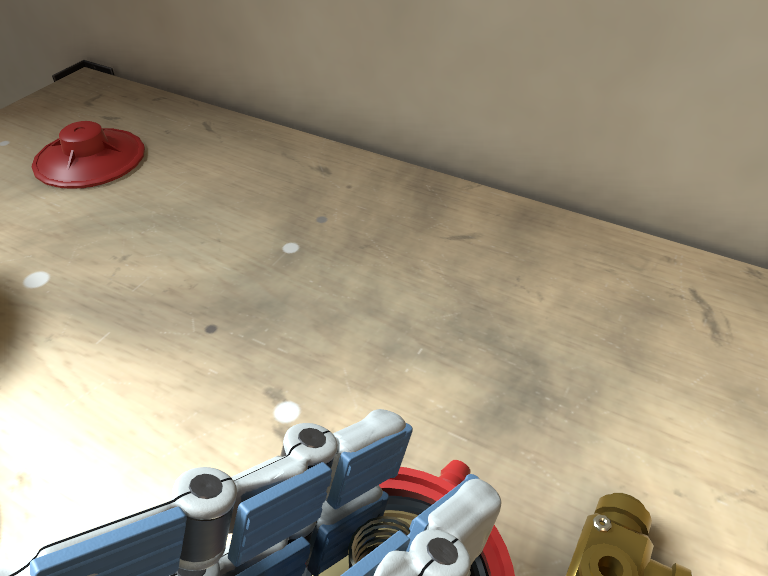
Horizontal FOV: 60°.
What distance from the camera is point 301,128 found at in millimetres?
549

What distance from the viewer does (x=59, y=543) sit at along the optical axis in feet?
0.449

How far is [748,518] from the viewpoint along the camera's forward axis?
0.965 feet

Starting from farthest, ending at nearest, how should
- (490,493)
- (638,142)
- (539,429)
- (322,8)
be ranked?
(322,8) → (638,142) → (539,429) → (490,493)

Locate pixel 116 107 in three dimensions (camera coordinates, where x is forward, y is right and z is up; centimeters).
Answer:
(57.0, -22.8, 15.4)

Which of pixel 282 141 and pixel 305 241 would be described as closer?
pixel 305 241

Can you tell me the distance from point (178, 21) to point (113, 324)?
28.7 cm

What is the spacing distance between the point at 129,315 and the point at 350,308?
0.128 m

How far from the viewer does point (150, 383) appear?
1.153 feet

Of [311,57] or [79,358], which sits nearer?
[79,358]

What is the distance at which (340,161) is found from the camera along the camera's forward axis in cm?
50.7

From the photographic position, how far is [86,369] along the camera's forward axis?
0.359 m

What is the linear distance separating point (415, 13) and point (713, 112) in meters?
0.193

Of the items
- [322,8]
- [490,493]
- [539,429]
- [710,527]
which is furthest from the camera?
[322,8]

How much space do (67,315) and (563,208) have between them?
12.93 inches

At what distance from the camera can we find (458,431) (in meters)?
0.328

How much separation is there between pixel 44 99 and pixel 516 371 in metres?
0.477

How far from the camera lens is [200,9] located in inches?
20.65

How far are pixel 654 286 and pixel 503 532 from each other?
0.191 m

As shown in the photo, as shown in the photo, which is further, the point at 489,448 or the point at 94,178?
the point at 94,178

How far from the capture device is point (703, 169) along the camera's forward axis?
1.325ft

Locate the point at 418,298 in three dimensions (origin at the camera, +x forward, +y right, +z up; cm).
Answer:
(39.7, 2.0, -0.6)

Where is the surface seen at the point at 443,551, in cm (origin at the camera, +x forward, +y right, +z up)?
(15.9, 1.4, -6.3)
